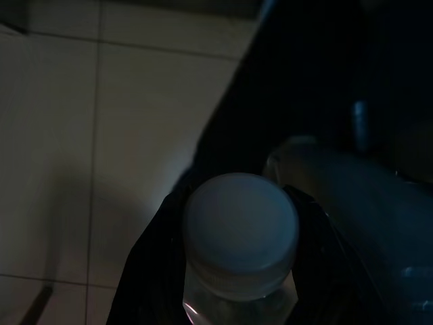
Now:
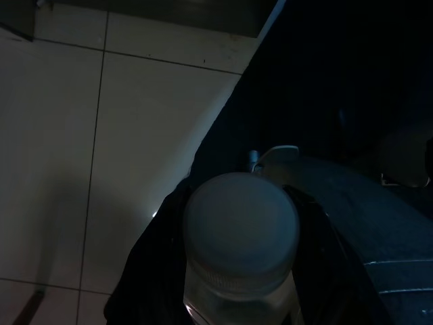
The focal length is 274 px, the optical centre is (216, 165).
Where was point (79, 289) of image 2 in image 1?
[87, 284]
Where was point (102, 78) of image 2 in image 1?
[99, 69]
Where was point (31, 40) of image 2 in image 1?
[25, 33]
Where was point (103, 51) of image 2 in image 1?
[98, 42]
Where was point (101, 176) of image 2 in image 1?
[103, 170]
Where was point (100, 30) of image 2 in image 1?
[95, 20]
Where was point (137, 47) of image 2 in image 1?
[133, 36]
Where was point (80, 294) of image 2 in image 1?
[87, 289]
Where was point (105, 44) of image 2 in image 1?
[100, 34]
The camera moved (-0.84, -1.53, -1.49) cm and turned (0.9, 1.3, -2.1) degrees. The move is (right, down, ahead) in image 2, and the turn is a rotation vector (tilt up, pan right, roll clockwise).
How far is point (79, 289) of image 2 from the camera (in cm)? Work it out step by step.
Same point in image 1: (87, 284)
Lens distortion: small
With the camera's turn undone = (87, 284) rotated by (-0.9, -1.3, 2.1) degrees = (74, 286)
Parallax in x = 74 - 79 = -5 px, too small to triangulate
Depth by eye ~ 76.7 cm
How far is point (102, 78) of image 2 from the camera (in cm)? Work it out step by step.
Same point in image 1: (99, 69)
Lens distortion: small
With the camera's turn undone = (99, 69) rotated by (-0.9, -1.3, 2.1) degrees = (96, 69)
Parallax in y = 69 - 78 = -9 px, too small to triangulate
Depth by eye ~ 63.6 cm
